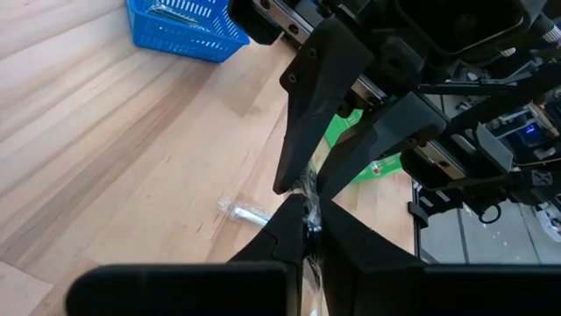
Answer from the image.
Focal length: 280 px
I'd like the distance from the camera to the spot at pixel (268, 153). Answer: Relative to the camera, the spot at pixel (268, 153) sits at a depth of 0.402 meters.
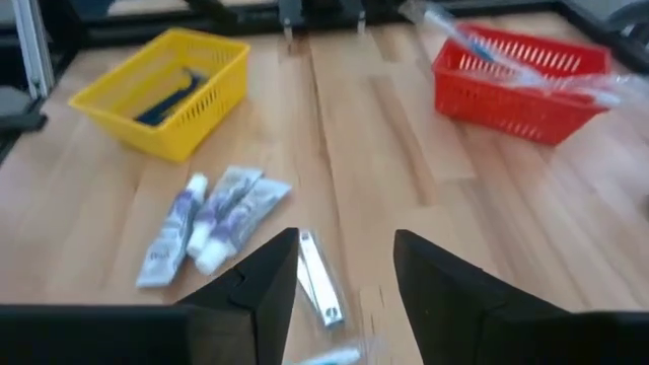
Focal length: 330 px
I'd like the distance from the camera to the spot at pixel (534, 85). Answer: Relative to the camera, the spot at pixel (534, 85) sits at a depth of 0.315 meters.
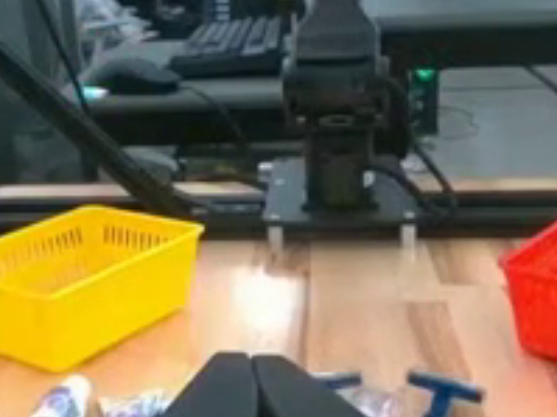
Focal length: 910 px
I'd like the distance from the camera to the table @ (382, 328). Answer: Relative to the camera, the table @ (382, 328) sits at a depth of 0.592 meters.
